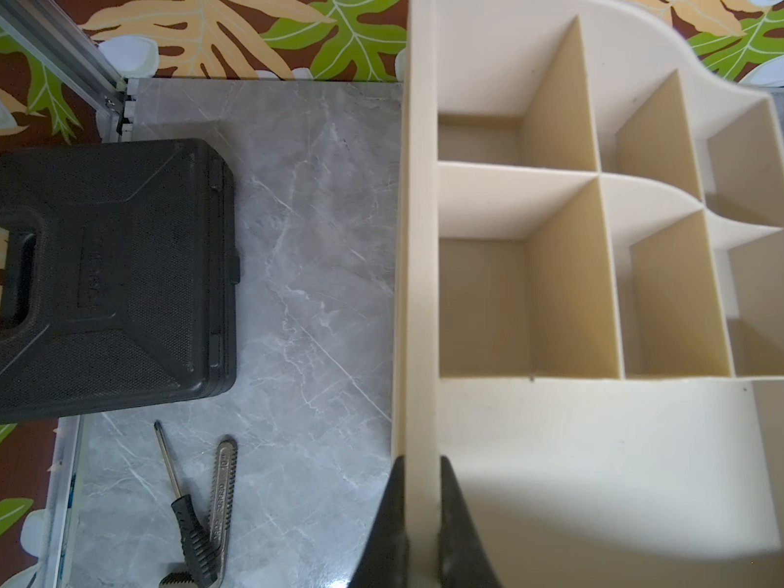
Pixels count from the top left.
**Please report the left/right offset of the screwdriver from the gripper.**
0.197 m left.

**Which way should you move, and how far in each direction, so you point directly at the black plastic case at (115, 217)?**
0.273 m left; 0.010 m up.

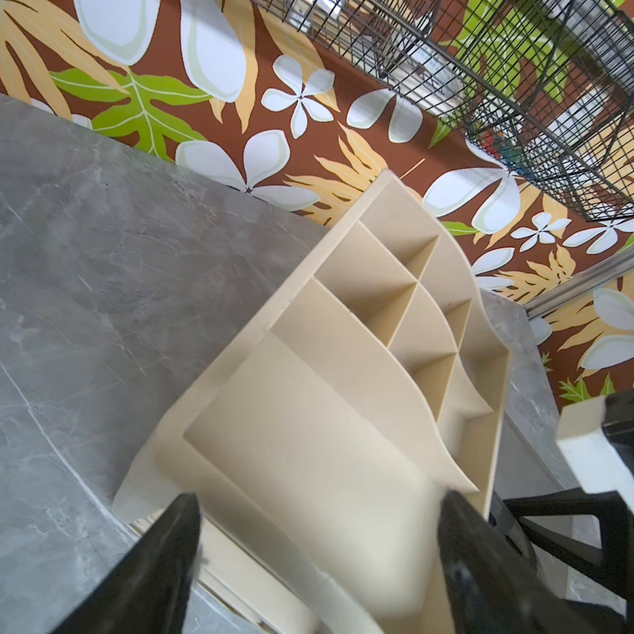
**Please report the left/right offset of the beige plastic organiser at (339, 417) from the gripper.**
0.012 m right.

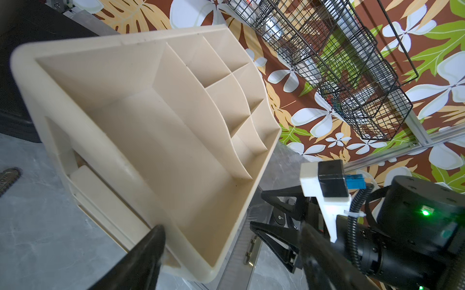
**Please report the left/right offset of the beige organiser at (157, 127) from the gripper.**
0.081 m left.

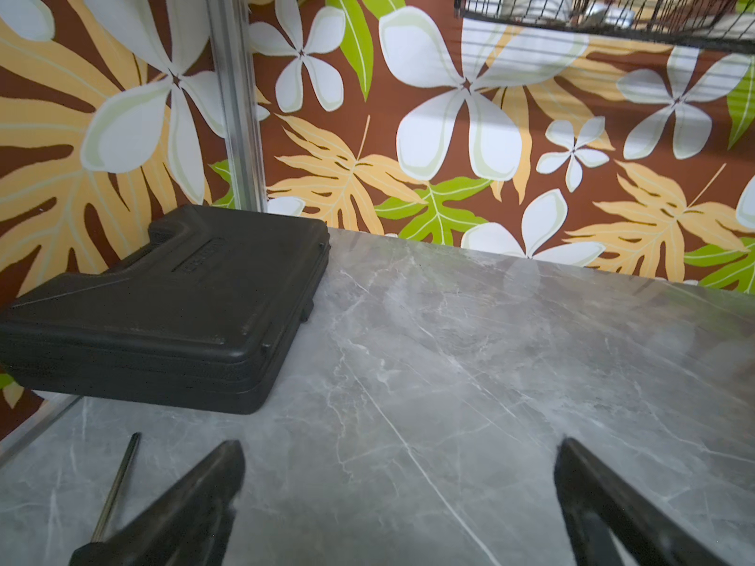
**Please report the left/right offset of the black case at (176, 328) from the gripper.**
0.152 m left.

